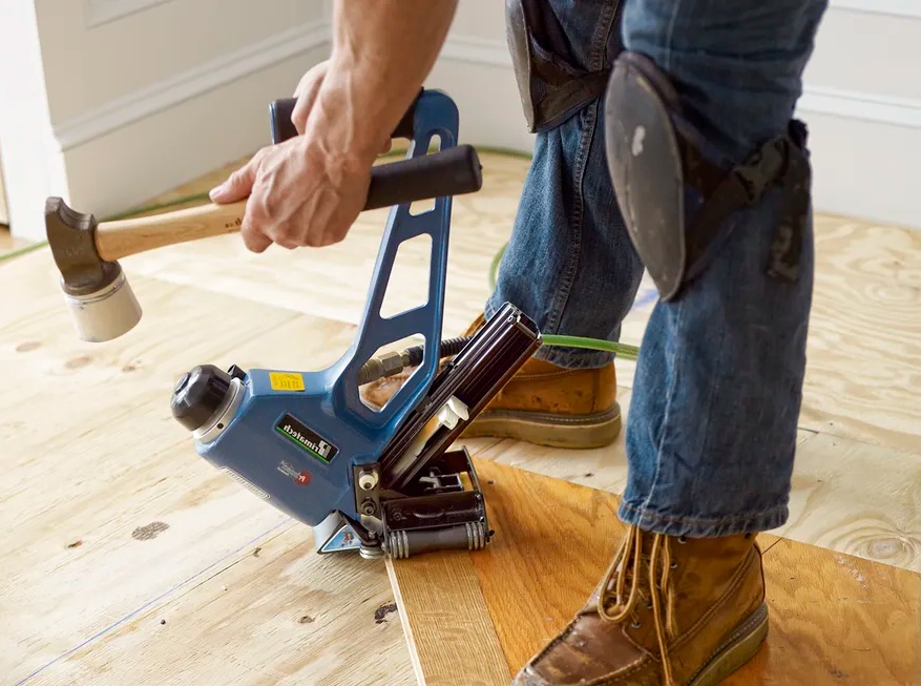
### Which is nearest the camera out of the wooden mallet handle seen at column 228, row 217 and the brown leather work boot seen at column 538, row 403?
wooden mallet handle

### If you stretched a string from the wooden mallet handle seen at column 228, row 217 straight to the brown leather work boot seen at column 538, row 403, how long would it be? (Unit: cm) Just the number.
49.7

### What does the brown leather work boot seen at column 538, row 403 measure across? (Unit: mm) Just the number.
90

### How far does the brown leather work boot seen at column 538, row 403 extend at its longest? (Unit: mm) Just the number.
285

